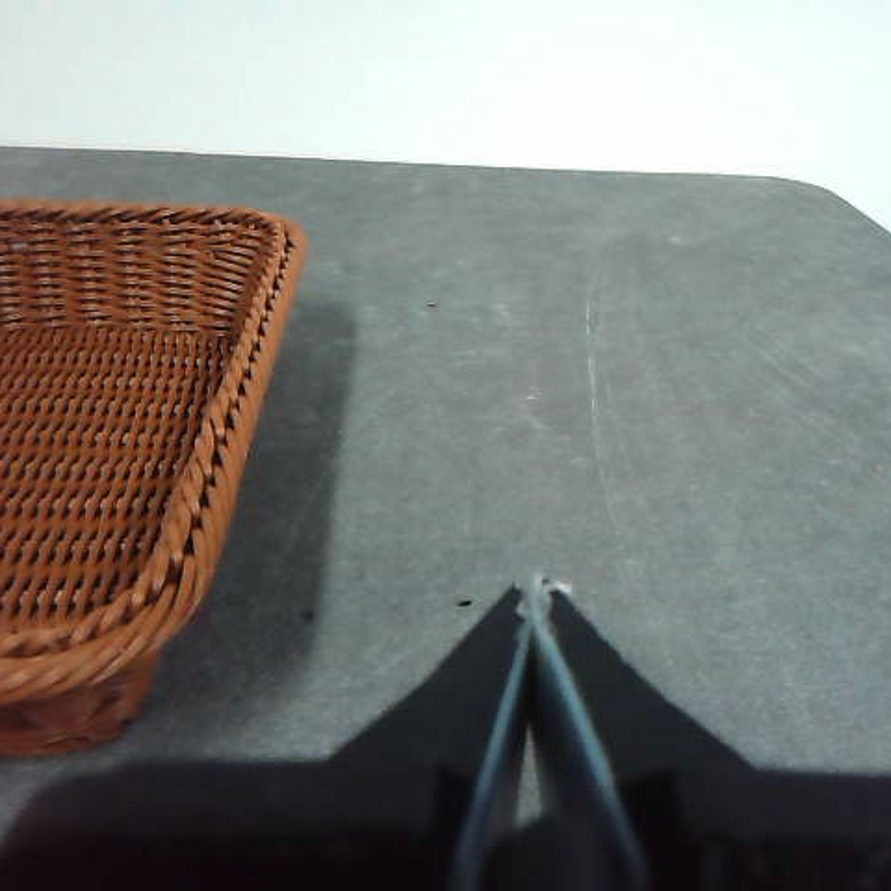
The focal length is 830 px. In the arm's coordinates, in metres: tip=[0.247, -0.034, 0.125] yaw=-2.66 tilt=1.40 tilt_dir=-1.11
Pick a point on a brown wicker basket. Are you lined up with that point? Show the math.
Brown wicker basket: pixel (108, 333)
Where the gripper would land if lowered straight down: below the image
Gap right in the image ≈ -0.193 m
Gap up in the image ≈ 0.262 m
Image right, in the arm's axes = (cos(yaw), sin(yaw)) = (cos(-2.66), sin(-2.66)) = (-0.886, -0.463)
Image up, in the arm's axes = (-sin(yaw), cos(yaw)) = (0.463, -0.886)
Move = gap right × image right + gap up × image up = -0.193 × (-0.886, -0.463) + 0.262 × (0.463, -0.886) = (0.292, -0.143) m
Target = tip + move = (0.247, -0.034) + (0.292, -0.143) = (0.539, -0.177) m
Length of the move = √(0.292² + (-0.143)²) = 0.325 m
Lined up (within 0.02 m)? 0.325 ≥ 0.02, so no
